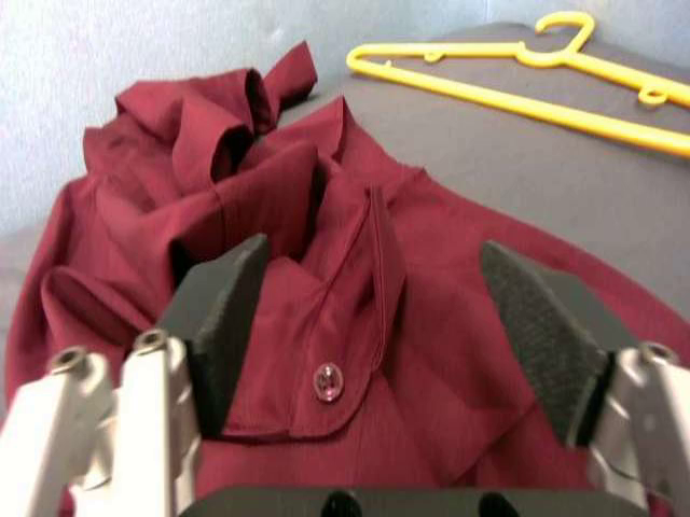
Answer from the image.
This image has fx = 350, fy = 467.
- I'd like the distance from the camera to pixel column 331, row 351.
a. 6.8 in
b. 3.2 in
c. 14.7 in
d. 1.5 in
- a
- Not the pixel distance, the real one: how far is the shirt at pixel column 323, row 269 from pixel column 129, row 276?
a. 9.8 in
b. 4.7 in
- b
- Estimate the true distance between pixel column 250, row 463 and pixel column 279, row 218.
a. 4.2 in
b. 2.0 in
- a
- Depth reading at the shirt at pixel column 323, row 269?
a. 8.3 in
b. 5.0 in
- a
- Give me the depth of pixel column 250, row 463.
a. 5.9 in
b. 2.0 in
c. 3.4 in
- a
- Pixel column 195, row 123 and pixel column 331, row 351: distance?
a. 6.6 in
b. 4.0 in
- a
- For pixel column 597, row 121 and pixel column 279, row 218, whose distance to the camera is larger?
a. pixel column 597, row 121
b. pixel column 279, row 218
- a
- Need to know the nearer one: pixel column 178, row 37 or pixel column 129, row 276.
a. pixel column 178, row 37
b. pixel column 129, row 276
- b
